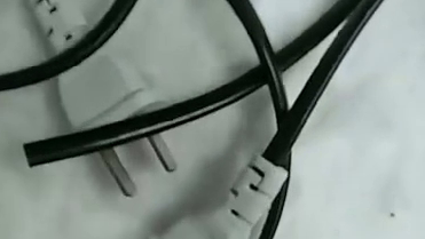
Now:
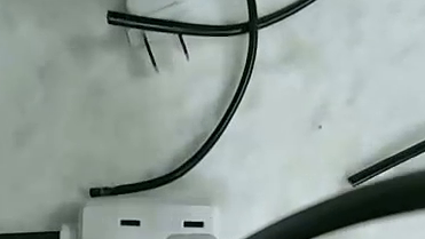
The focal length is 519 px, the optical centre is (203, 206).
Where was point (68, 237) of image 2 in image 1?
out of view
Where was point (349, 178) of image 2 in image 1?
out of view
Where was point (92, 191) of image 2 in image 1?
out of view
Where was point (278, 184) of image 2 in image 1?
out of view
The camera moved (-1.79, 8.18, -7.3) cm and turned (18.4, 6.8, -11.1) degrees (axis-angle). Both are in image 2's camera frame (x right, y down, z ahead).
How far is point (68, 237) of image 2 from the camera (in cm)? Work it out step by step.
Same point in image 1: out of view, so can't triangulate
Estimated depth: about 19.1 cm
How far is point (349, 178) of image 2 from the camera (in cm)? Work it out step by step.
Same point in image 1: out of view, so can't triangulate
Estimated depth: about 20.1 cm
